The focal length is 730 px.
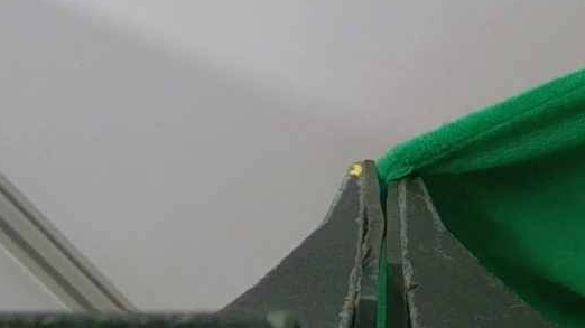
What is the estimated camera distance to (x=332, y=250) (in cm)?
10.0

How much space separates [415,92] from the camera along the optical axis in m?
0.647

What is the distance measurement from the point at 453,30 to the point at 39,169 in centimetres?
38.8

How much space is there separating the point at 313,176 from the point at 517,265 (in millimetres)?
508

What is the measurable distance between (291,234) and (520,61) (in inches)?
10.72

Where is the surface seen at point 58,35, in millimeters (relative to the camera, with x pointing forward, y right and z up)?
(628, -192, 109)

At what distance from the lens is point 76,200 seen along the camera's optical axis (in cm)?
70.0

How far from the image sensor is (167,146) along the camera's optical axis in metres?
0.674

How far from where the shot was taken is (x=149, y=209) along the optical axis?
705mm

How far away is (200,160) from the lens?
26.79 inches

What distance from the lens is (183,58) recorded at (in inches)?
25.02

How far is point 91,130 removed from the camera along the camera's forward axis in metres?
0.667

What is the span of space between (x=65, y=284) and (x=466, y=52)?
16.60 inches

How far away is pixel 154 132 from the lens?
0.668 m

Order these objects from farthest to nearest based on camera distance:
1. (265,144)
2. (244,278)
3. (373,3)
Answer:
(244,278) > (265,144) > (373,3)

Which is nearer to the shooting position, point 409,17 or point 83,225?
point 409,17

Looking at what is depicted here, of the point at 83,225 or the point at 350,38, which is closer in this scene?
the point at 350,38

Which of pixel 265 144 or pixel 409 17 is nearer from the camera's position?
pixel 409 17

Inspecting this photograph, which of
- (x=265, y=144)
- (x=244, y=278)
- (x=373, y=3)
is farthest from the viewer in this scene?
(x=244, y=278)

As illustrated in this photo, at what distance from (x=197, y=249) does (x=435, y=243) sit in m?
0.636

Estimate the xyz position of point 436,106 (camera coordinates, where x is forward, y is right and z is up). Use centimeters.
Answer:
(65.3, 13.2, 5.2)

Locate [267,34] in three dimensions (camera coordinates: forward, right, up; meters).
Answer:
(0.624, -0.020, 0.112)

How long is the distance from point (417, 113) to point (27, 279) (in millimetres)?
379
